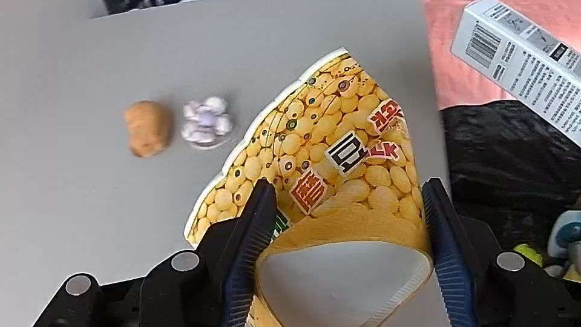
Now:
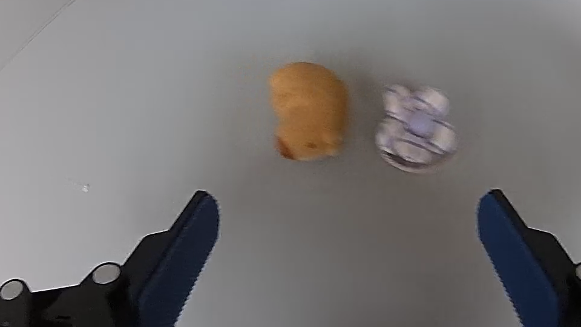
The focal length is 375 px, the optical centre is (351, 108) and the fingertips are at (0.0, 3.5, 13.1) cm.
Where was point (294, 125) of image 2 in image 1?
[136, 136]
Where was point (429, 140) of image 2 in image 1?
[214, 127]
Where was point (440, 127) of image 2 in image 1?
[219, 118]
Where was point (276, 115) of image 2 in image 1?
[129, 133]
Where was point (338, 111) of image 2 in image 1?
[157, 123]
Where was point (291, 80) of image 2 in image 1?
[133, 112]
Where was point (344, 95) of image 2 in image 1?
[166, 114]
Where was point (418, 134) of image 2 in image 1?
[207, 126]
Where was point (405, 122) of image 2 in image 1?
[198, 120]
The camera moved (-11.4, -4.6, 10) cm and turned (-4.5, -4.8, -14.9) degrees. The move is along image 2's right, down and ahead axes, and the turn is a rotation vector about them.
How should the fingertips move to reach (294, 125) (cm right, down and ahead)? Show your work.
Same point in image 1: (136, 136)
Lens distortion: too large to triangulate
Depth ≈ 15.5 cm
Right of the camera = (x - centre x) × depth / focal length = (294 - 351) × 15.5 / 375 = -2.4 cm
Down from the camera = (y - centre y) × depth / focal length = (125 - 108) × 15.5 / 375 = 0.7 cm
Offset = (right, down, depth) - fingertips = (-2.4, 0.7, 15.5) - (0.0, 3.5, 13.1) = (-2.4, -2.8, 2.4) cm
Between the fingers? no
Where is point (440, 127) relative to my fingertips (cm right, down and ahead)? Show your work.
Same point in image 1: (219, 118)
Lens distortion: small
With the camera's turn undone = (219, 118) rotated by (4.5, 4.8, 14.9) degrees = (258, 59)
Shift in x = 258 - 440 = -182 px
Pixels from centre = 258 - 351 = -93 px
Depth = (focal length × move right - pixels from centre × move ahead) / shift = (375 × (-11.4) - (-93) × 10) / (-182) = (-4275 - (-930)) / (-182) = -3345 / (-182) = 18.4 cm
Right of the camera = (x - centre x) × depth / focal length = (440 - 351) × 18.4 / 375 = 4.4 cm
Down from the camera = (y - centre y) × depth / focal length = (127 - 108) × 18.4 / 375 = 0.9 cm
Offset = (right, down, depth) - fingertips = (4.4, 0.9, 18.4) - (0.0, 3.5, 13.1) = (4.4, -2.6, 5.3) cm
Between the fingers? no
